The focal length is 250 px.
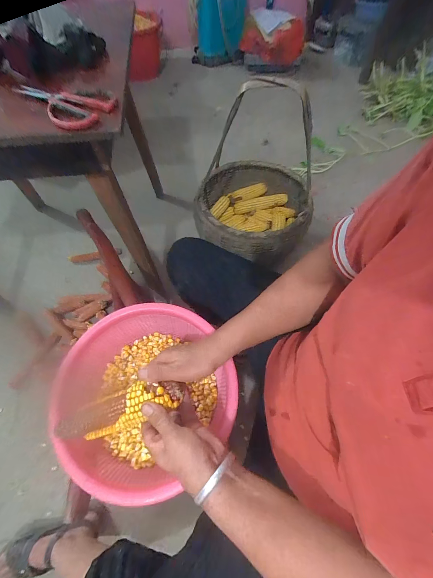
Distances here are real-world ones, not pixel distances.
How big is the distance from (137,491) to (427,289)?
40.8 cm

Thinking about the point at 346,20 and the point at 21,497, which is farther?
the point at 346,20

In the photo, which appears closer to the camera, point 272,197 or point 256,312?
point 256,312

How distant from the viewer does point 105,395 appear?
448mm

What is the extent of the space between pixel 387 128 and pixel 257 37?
3.457 feet

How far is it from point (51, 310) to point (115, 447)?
694mm

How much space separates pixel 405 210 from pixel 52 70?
2.137 ft

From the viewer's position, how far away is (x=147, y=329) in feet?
1.59

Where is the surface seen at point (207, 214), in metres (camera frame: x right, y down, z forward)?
(-0.029, -0.235, 0.779)

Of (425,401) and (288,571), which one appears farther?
(288,571)

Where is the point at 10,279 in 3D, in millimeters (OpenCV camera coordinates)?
(-907, -40, 1083)

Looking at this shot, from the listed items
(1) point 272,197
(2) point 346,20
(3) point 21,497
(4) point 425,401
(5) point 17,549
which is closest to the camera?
(4) point 425,401

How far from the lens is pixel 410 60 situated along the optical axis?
1.70m

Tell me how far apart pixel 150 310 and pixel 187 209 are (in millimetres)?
863

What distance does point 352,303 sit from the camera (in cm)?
24.2

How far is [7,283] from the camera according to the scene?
1.08 m

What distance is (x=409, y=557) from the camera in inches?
5.99

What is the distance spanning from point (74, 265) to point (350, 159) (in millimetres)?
1548

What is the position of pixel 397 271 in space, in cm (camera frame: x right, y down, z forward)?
(14.4, -1.4, 19.6)

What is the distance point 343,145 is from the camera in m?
1.43

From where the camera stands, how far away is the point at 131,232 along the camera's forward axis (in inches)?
25.29

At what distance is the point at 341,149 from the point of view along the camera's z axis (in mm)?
1418

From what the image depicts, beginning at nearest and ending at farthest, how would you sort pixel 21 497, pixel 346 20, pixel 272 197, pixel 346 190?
pixel 21 497
pixel 272 197
pixel 346 190
pixel 346 20
